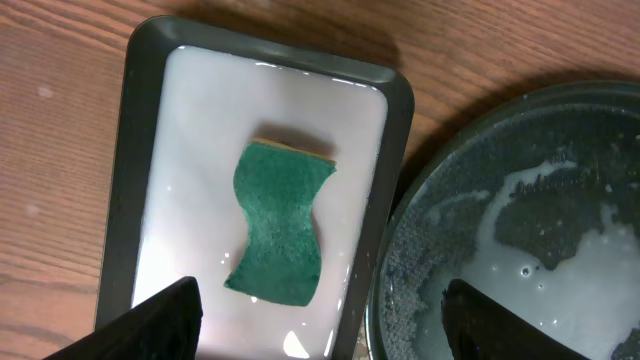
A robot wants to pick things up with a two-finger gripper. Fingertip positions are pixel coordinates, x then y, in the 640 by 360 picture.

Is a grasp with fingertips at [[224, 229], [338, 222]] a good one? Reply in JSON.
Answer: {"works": true}

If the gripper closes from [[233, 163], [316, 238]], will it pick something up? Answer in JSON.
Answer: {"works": false, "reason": "finger_hits_object"}

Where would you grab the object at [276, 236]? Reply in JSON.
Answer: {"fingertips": [[228, 215], [331, 227]]}

